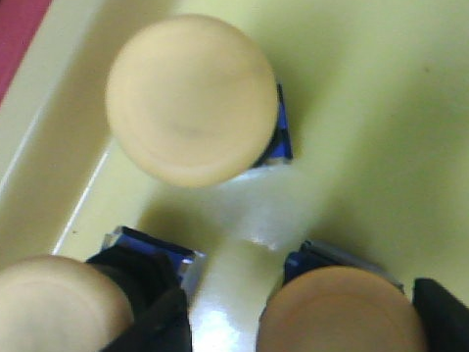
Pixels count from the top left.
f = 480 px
**To tow the yellow tray seen at column 447, row 90 toward the nearer side edge of the picture, do you pull it right? Return JSON.**
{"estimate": "yes"}

**In a list sorted by decreasing x-coordinate, would an object exactly at the image centre come after or before the yellow tray seen at column 447, row 90? Return JSON.**
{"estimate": "after"}

